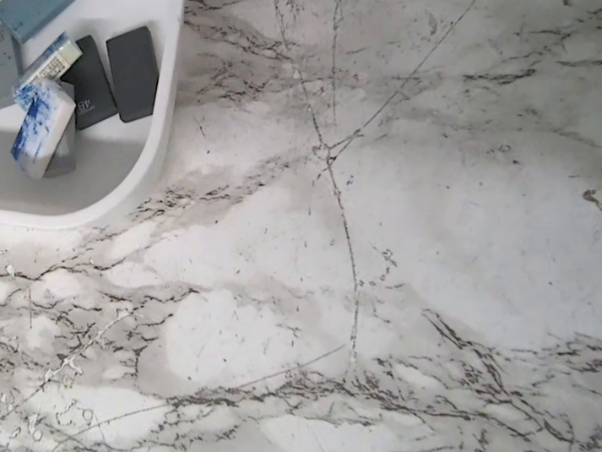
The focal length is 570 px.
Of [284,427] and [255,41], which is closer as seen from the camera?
[284,427]

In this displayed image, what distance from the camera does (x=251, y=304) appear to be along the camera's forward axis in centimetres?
29.0

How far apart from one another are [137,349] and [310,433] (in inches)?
3.55

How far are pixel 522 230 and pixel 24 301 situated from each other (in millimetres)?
247

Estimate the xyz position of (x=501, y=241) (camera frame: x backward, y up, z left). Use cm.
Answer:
(-30.1, -0.6, -8.5)

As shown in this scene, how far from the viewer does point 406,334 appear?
0.959 ft

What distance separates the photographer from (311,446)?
0.924ft

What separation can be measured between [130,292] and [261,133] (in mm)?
104

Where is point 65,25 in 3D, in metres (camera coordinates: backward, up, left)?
(-0.304, 0.109, 0.136)

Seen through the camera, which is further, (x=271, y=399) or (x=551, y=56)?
(x=551, y=56)

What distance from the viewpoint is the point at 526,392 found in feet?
0.956

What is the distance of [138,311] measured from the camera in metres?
0.286

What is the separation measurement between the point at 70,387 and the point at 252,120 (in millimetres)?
162

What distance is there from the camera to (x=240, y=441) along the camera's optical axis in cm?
28.0

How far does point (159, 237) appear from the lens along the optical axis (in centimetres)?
29.3

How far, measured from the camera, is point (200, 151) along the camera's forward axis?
0.301m

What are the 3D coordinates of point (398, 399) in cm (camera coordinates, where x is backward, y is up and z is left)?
(-28.8, -7.3, -3.9)

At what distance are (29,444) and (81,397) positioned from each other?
0.119 feet

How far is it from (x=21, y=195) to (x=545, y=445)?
27.0 centimetres

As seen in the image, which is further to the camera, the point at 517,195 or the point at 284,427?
the point at 517,195

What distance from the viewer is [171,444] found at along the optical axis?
0.911ft
